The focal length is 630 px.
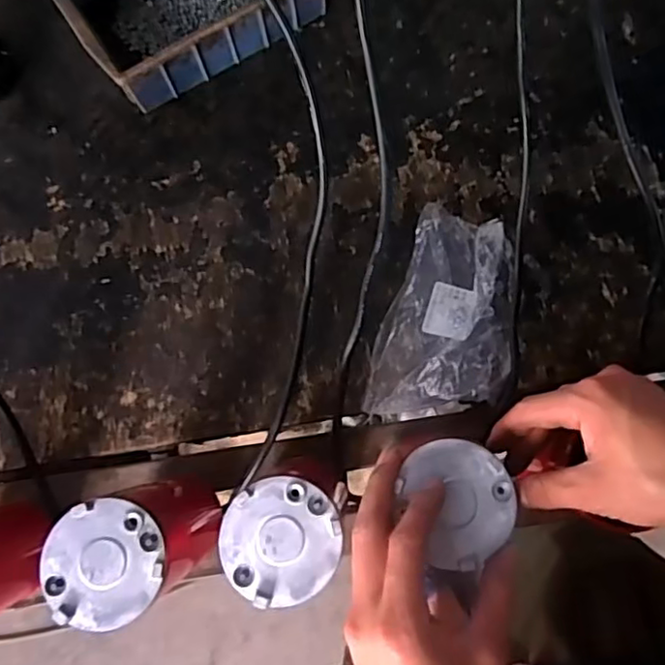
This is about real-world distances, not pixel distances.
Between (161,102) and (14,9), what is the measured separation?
0.222m

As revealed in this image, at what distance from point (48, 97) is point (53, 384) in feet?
1.005

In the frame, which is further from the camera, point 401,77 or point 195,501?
point 401,77

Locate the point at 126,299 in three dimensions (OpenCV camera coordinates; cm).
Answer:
(-19.8, -3.3, 61.3)

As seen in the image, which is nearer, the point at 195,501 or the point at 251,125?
the point at 195,501

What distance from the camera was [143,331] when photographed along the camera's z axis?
608 mm

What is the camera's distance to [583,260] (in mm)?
598

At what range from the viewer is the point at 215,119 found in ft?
2.139

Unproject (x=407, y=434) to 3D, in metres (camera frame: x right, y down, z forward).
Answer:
(0.069, 0.091, 0.574)

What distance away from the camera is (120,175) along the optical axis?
640mm

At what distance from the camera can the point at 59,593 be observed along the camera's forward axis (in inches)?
15.79

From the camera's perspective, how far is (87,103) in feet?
2.162

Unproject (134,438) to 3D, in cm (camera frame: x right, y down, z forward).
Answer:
(-17.9, 9.5, 58.7)

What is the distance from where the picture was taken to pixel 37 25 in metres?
0.685

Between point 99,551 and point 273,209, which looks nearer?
point 99,551

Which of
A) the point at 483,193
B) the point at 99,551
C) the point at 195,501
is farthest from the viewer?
the point at 483,193

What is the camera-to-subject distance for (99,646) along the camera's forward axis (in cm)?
136.1

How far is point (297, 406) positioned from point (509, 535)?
251 mm

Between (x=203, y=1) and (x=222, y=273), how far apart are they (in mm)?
316

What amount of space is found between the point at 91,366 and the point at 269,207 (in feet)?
0.743

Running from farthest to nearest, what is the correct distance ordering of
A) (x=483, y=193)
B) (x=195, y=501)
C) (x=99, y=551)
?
(x=483, y=193) > (x=195, y=501) > (x=99, y=551)

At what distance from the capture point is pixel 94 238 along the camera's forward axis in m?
0.627

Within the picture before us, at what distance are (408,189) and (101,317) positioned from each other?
1.066 feet
